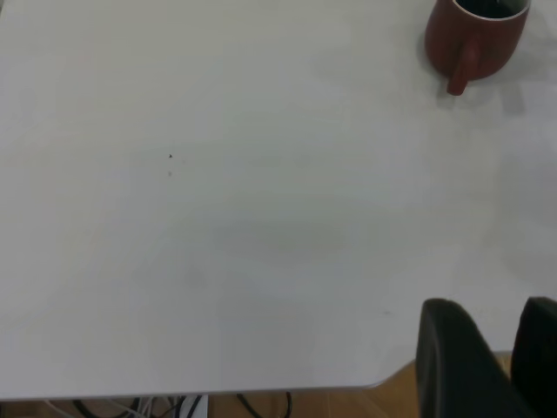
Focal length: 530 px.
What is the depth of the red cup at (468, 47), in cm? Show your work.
True span ≈ 9.1 cm
Opposite edges: (425, 47), (515, 47)
Span in pixels = 515 - 425 = 90 px
Distance from the camera = focal length · true span / span in pixels = 530 · 9.1 / 90 = 53.6 cm
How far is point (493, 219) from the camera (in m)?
0.510
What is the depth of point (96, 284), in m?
0.488
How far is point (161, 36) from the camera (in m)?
0.616
